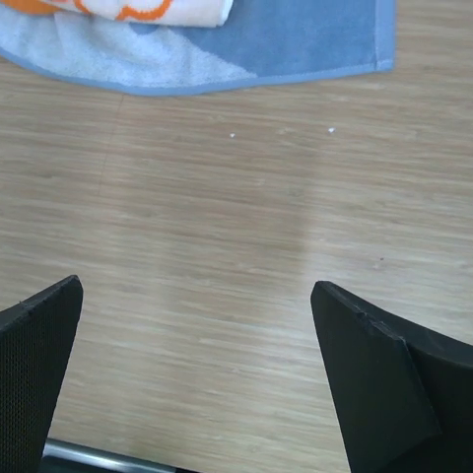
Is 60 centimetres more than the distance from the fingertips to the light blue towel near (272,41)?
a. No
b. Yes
b. Yes
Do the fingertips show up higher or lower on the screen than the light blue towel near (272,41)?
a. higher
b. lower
b. lower
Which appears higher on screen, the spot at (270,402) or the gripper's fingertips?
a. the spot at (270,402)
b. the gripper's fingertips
b. the gripper's fingertips
